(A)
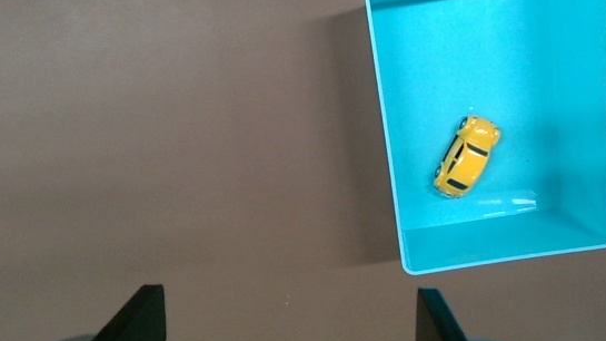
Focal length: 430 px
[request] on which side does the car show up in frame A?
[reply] right
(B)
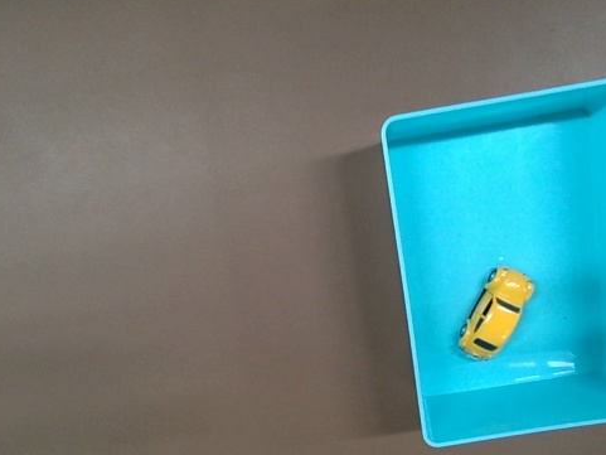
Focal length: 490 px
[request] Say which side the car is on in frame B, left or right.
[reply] right
